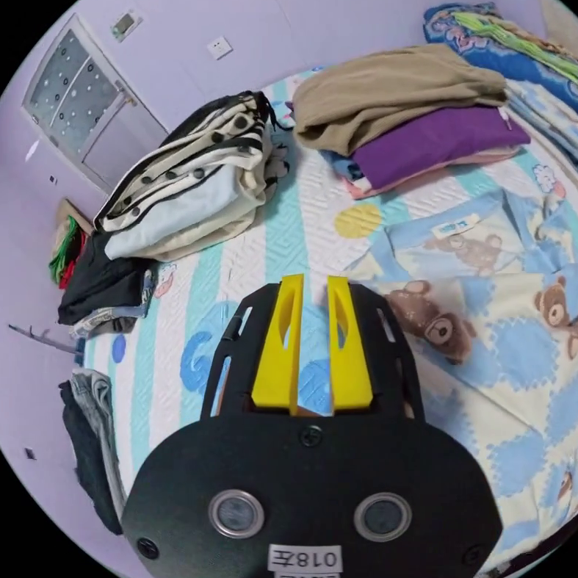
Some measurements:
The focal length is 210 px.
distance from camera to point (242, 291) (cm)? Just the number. 23.9
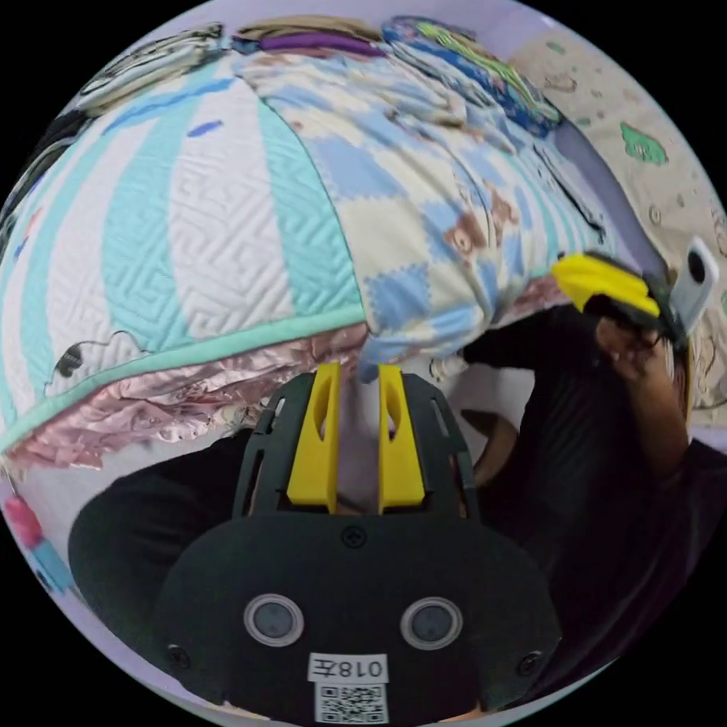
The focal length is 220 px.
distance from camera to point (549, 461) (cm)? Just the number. 18.6
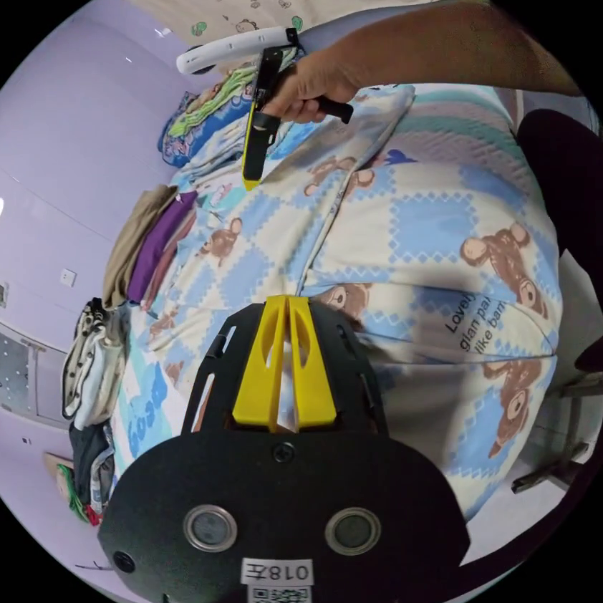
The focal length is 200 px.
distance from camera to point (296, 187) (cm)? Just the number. 20.1
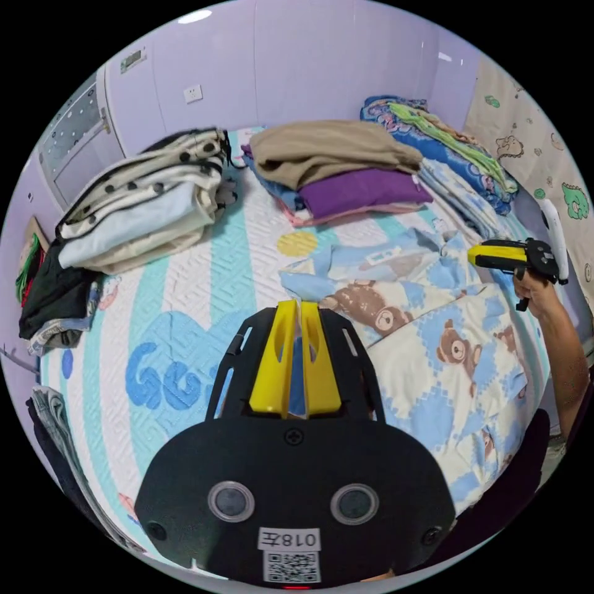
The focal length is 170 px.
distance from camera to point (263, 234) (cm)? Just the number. 22.3
